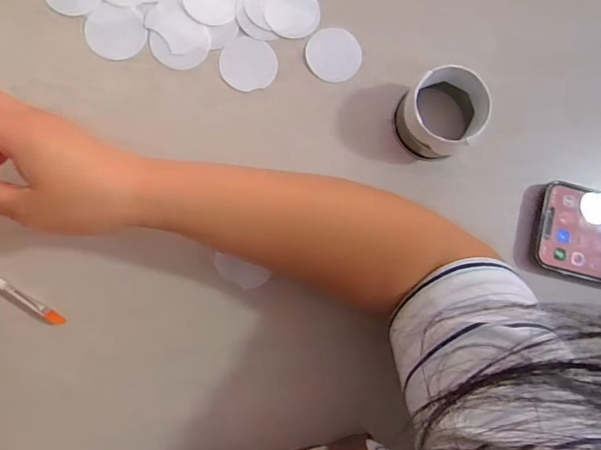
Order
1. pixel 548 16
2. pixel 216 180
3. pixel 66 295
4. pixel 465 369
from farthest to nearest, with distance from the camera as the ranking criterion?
pixel 548 16, pixel 66 295, pixel 216 180, pixel 465 369

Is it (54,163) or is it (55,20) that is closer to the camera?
(54,163)

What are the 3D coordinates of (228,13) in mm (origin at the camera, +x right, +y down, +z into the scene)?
(-61, -183, 417)

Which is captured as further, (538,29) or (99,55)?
(538,29)

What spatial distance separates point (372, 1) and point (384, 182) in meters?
0.166

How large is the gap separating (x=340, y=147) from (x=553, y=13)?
0.361 meters

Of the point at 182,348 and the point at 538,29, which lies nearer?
the point at 182,348

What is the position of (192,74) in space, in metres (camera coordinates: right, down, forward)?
(-0.091, -0.128, 0.411)

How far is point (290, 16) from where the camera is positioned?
1.385ft

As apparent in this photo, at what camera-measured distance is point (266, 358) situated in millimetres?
398

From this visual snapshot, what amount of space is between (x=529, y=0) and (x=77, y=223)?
59.0 cm

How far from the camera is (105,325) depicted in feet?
1.299

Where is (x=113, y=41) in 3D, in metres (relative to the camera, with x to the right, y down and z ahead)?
(-0.156, -0.154, 0.408)

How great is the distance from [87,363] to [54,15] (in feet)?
0.943

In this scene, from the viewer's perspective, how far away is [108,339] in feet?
1.301

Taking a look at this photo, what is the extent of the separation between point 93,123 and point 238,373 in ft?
0.772

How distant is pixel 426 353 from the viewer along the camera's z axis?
29.7 cm

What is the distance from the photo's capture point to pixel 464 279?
30.6cm

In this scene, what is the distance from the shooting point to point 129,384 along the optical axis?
0.396 metres

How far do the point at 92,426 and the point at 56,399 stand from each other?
35 millimetres

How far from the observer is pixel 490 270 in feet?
1.017

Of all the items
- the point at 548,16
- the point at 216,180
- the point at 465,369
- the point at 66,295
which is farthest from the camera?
the point at 548,16

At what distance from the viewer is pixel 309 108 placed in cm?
41.8
